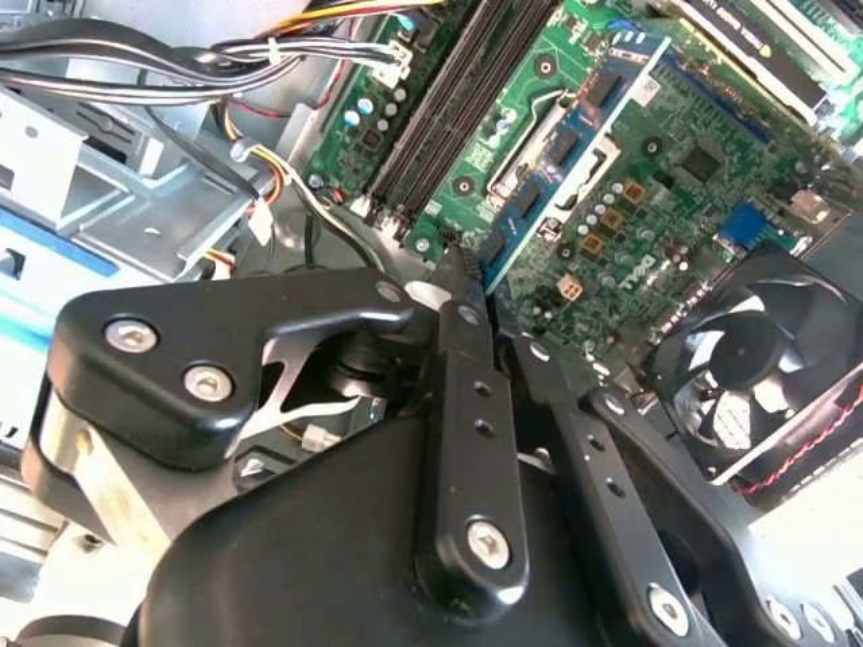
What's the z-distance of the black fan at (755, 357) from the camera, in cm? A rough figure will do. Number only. 24
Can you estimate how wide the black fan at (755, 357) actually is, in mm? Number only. 91
